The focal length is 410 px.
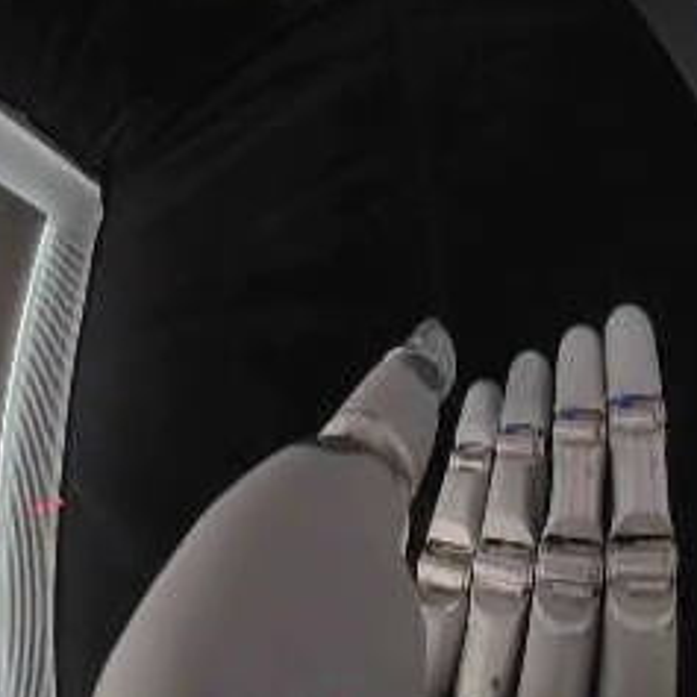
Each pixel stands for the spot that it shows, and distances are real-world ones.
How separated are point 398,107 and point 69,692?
1.52 meters

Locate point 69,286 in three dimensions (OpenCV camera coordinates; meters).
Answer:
(-0.967, -0.225, 1.228)

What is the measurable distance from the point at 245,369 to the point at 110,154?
3.576 ft

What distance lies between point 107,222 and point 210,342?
88.0cm

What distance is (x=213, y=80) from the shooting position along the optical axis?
1.32 metres

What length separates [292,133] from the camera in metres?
1.03

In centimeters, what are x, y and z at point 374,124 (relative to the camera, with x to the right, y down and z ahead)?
(5.5, -41.7, 89.7)

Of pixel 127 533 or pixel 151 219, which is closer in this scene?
pixel 127 533

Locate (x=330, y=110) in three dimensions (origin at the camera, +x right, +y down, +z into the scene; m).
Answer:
(-0.048, -0.491, 0.987)

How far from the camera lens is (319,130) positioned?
98.2 cm

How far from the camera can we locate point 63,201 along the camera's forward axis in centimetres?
123.4

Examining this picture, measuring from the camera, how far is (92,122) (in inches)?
49.33

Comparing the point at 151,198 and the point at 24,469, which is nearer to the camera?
the point at 24,469

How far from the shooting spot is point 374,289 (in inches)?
29.13

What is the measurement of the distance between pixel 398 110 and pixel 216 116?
691 mm

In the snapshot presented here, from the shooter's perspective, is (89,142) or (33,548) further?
(89,142)

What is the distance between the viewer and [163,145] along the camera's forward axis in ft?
4.51

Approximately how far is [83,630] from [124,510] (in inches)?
13.04

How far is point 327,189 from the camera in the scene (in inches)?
35.29

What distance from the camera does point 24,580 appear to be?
0.86 metres

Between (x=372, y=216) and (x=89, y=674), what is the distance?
45.66 inches
